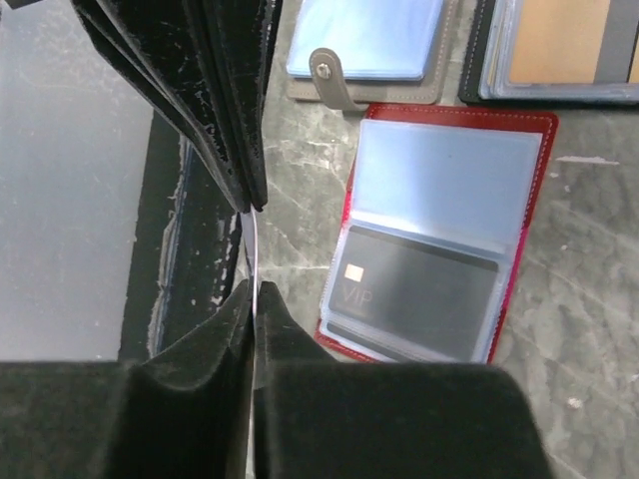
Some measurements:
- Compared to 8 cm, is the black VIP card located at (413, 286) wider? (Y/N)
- N
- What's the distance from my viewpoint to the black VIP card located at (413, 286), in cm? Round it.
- approx. 24 cm
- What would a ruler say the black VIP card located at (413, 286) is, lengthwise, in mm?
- approx. 84 mm
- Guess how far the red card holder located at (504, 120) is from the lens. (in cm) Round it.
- approx. 22 cm
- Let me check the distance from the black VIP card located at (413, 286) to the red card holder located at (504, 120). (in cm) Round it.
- approx. 10 cm
